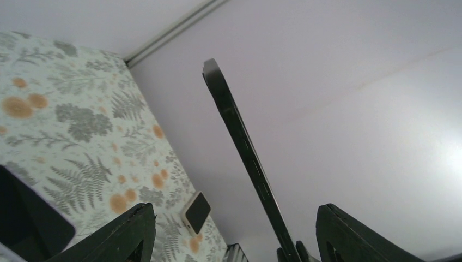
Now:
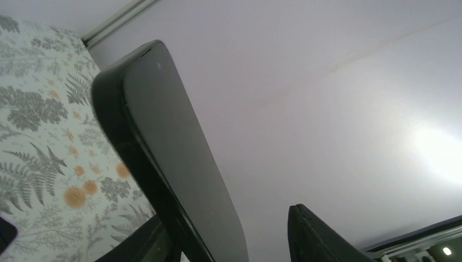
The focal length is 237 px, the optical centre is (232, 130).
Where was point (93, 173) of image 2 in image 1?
[133, 182]
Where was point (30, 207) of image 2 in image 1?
[84, 209]
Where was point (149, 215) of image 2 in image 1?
[180, 224]
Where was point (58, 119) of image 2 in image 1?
[105, 132]
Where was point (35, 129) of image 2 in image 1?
[88, 141]
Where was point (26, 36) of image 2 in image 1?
[82, 60]
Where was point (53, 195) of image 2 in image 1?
[101, 200]
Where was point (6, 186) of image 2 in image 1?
[66, 190]
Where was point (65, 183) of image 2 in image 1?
[110, 190]
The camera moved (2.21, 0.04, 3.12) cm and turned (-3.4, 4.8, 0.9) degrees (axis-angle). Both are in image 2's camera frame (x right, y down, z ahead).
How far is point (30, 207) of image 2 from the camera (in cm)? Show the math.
Match in image 1: (84, 209)
Lens distortion: small
Corrected for the turn = (84, 209) rotated by (3.4, -4.8, -0.9) degrees = (59, 200)
Shift in x = 59 - 30 = 29 px
Pixels from centre = 59 - 232 = -173 px
Depth = (focal length * move right - pixels from centre * move ahead) / shift = (237 * 2.21 - (-173) * 3.12) / 29 = (523.77 - (-539.76)) / 29 = 1063.53 / 29 = 36.7 cm
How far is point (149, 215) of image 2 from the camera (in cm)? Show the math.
Match in image 1: (180, 224)
Lens distortion: small
Corrected for the turn = (180, 224) rotated by (3.4, -4.8, -0.9) degrees = (162, 211)
Shift in x = 162 - 149 = 13 px
Pixels from centre = 162 - 232 = -70 px
Depth = (focal length * move right - pixels from centre * move ahead) / shift = (237 * 2.21 - (-70) * 3.12) / 13 = (523.77 - (-218.4)) / 13 = 742.17 / 13 = 57.1 cm
